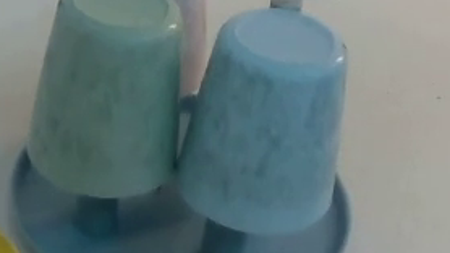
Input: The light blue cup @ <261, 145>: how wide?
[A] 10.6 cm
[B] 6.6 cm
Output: [B] 6.6 cm
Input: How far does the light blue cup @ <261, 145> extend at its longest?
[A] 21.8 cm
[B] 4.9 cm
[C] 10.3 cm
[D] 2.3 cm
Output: [C] 10.3 cm
